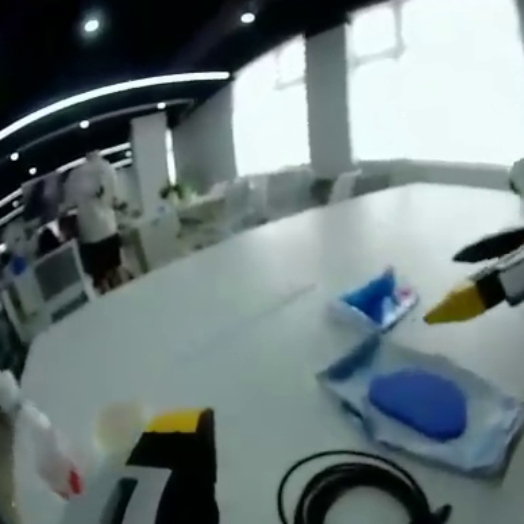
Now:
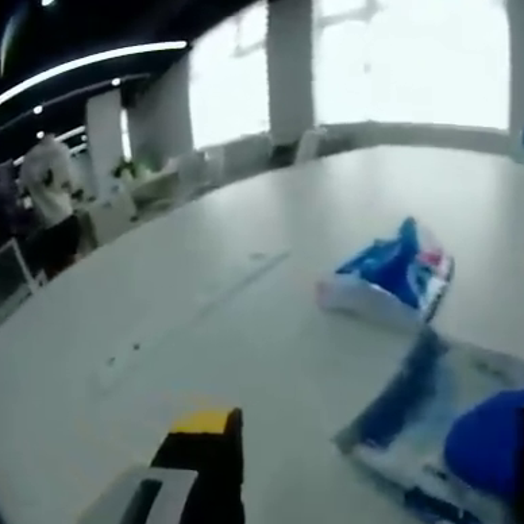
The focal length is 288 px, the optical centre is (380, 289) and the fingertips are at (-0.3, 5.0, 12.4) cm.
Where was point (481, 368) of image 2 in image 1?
[403, 356]
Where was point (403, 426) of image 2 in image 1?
[351, 375]
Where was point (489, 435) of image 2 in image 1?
[392, 386]
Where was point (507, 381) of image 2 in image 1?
[414, 364]
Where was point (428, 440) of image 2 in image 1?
[363, 383]
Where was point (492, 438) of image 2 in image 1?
[393, 387]
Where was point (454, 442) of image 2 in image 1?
[373, 386]
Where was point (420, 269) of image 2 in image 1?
[391, 300]
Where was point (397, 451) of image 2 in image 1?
[347, 386]
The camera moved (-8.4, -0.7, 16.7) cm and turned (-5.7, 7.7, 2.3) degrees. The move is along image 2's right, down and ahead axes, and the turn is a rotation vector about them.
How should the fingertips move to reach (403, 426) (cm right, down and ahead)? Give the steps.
Match in image 1: (351, 375)
Lens distortion: large, but it has little effect on this depth
Without the rotation = (351, 375) rotated by (5.7, -7.7, -2.3) degrees = (315, 348)
Shift in x = 315 - 403 = -88 px
Pixels from centre = 315 - 380 = -65 px
Depth = (focal length × move right - pixels from centre × move ahead) / shift = (288 × (-8.4) - (-65) × 16.7) / (-88) = (-2419.2 - (-1085.5)) / (-88) = -1333.7 / (-88) = 15.2 cm
Right of the camera ≈ 1.3 cm
Down from the camera ≈ 7.9 cm
Offset = (right, down, depth) - fingertips = (1.3, 7.9, 15.2) - (-0.3, 5.0, 12.4) = (1.6, 2.9, 2.8) cm
If I closed now, would that point be between the fingertips? no
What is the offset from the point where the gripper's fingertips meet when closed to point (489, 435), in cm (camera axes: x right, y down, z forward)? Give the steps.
Match in image 1: (392, 386)
Lens distortion: too large to triangulate
Depth ≈ 13.6 cm
Right of the camera ≈ 6.1 cm
Down from the camera ≈ 8.1 cm
Offset = (right, down, depth) - fingertips = (6.1, 8.1, 13.6) - (-0.3, 5.0, 12.4) = (6.4, 3.1, 1.2) cm
If I closed now, would that point be between the fingertips? no
